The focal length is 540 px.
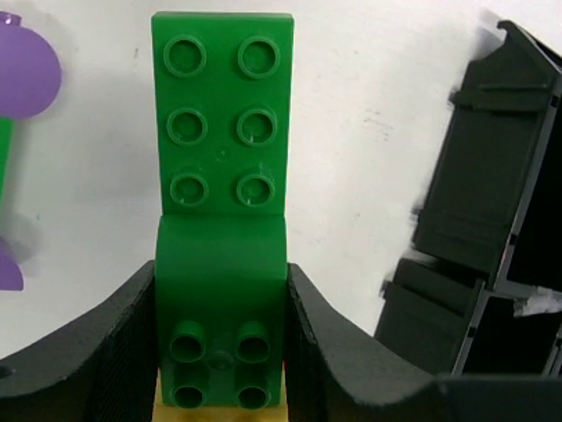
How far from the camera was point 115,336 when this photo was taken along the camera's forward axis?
94mm

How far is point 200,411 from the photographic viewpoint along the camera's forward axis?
0.14m

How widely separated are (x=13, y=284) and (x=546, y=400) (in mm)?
246

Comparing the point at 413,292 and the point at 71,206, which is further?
the point at 413,292

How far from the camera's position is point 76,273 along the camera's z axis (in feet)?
0.93

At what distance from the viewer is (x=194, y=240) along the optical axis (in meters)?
0.13

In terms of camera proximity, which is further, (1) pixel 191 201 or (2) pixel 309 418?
(1) pixel 191 201

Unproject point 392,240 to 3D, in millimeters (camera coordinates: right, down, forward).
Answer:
(81, 21, 406)

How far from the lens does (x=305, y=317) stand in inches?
4.12

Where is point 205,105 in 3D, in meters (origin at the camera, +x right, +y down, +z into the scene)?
(-0.017, -0.024, 0.122)

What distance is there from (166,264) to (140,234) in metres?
0.18

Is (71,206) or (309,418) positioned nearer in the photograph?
(309,418)

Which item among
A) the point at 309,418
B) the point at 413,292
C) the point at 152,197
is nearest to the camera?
the point at 309,418

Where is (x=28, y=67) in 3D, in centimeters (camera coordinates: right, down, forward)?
(-10.5, -6.0, 21.8)

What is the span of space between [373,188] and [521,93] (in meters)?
0.11

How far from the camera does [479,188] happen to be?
1.215ft

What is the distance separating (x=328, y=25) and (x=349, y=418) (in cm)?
31.2

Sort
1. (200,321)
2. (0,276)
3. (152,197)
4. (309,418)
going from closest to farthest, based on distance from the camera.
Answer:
(309,418) → (200,321) → (0,276) → (152,197)

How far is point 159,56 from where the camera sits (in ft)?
0.38

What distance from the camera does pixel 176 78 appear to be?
119 mm

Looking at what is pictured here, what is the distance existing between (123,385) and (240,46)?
73 millimetres

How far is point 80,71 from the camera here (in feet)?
0.85

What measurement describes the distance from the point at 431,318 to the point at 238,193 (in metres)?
0.28
